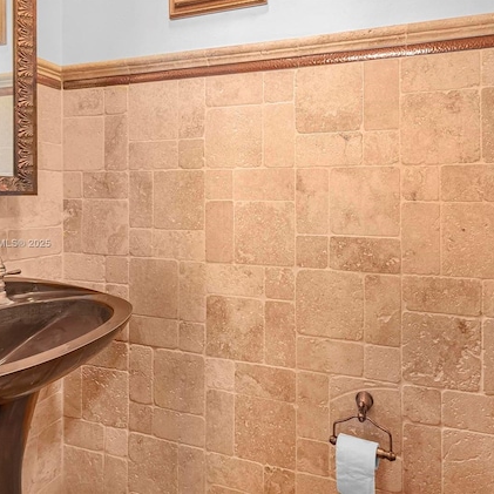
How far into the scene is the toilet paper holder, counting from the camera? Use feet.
3.8 feet
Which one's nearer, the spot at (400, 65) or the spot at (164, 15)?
the spot at (400, 65)
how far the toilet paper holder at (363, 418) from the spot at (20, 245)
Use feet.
3.3 feet
